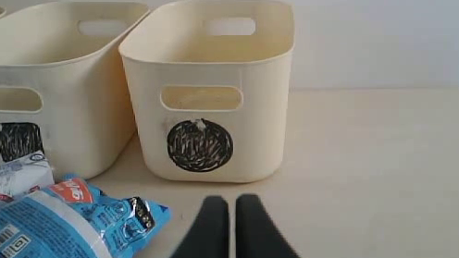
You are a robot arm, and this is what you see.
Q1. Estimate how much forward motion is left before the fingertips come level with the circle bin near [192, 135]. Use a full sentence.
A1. Depth-wise, along the approach, the circle bin near [192, 135] lies in front of the fingers by 315 millimeters.

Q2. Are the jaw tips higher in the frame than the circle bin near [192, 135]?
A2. No.

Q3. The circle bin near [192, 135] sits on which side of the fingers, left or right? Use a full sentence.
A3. To bring the tool in line with the circle bin near [192, 135], nudge it left.

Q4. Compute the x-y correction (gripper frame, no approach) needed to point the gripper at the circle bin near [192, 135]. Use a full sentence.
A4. To line the gripper up with the circle bin near [192, 135] in its own frame, it should move 39 millimeters to the left and 116 millimeters down.

